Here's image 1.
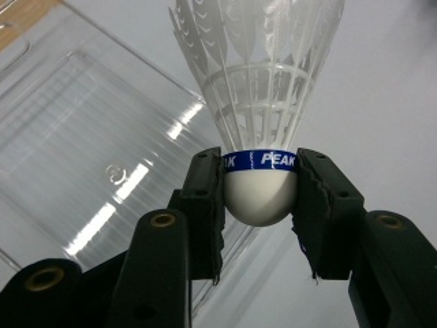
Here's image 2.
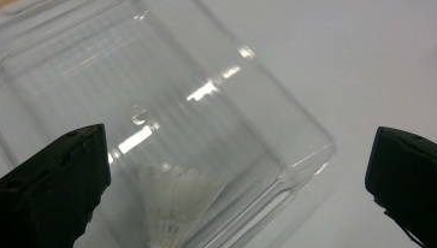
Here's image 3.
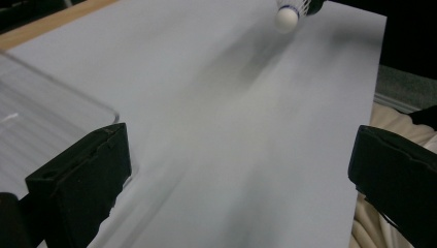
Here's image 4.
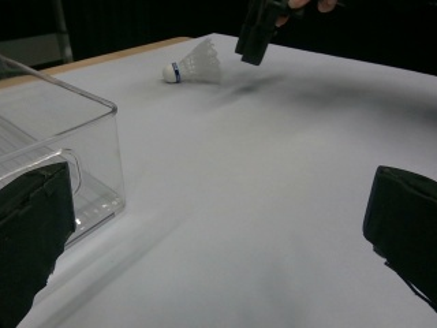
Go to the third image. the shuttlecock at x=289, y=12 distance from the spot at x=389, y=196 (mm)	225
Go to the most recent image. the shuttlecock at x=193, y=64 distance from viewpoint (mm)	440
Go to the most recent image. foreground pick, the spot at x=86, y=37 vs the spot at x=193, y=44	spot at x=193, y=44
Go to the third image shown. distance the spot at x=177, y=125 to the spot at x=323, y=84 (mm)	212
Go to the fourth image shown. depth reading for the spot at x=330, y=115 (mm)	373
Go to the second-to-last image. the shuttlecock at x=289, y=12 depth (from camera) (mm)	243
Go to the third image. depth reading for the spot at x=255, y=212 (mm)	199
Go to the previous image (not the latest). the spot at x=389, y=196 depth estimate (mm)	72
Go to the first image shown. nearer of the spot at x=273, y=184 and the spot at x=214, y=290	spot at x=273, y=184
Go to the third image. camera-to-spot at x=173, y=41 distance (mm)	372
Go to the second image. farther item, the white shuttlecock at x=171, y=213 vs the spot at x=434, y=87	spot at x=434, y=87
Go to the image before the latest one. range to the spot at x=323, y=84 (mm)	317
